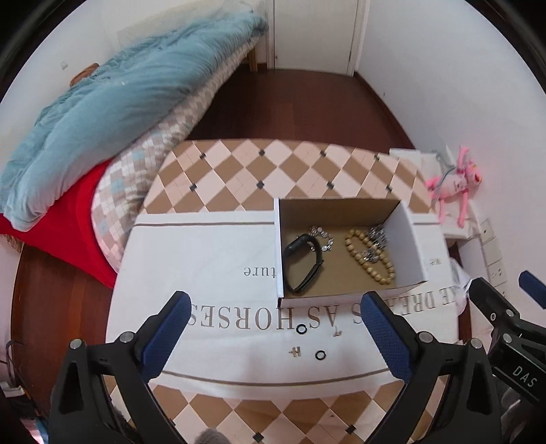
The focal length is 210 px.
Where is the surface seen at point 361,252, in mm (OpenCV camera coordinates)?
(128, 30, 291)

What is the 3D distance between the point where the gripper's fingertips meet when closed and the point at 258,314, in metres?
0.14

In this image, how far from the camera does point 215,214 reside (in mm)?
325

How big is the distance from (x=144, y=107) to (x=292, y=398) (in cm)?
61.2

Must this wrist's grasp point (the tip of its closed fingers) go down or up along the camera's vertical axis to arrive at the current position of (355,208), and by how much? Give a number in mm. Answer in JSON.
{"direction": "up", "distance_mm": 67}

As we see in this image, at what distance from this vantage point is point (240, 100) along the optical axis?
1.33m

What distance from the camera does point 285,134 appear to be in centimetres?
112.5

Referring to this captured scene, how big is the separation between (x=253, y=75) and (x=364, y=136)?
1275mm

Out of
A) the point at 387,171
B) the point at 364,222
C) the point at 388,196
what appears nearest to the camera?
the point at 364,222

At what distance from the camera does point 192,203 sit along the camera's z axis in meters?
0.34

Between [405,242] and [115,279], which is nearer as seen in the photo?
[405,242]

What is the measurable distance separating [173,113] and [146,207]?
1.081ft

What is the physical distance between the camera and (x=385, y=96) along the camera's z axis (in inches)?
48.59

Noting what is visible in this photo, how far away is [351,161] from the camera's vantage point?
0.39 metres

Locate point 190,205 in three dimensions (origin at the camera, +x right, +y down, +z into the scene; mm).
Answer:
(-142, -45, 333)

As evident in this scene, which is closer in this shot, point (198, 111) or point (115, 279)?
point (115, 279)

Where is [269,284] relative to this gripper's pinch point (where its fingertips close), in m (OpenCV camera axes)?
(-0.006, 0.035, 0.142)

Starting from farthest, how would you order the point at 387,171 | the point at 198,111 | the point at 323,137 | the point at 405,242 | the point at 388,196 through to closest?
the point at 323,137, the point at 198,111, the point at 387,171, the point at 388,196, the point at 405,242

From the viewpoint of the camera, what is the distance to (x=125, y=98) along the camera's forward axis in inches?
12.07

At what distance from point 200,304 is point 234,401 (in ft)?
0.46

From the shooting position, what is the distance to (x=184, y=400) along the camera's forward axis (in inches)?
7.51

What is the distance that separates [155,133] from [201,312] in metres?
0.44

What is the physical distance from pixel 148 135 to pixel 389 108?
5.311 feet

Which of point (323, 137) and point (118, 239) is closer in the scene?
point (118, 239)

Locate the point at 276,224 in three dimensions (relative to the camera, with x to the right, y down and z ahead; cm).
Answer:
(0.2, -0.8, 23.3)

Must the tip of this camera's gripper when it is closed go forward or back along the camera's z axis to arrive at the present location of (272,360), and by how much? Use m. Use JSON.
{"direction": "forward", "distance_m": 0.094}

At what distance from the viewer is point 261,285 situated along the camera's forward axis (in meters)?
0.27
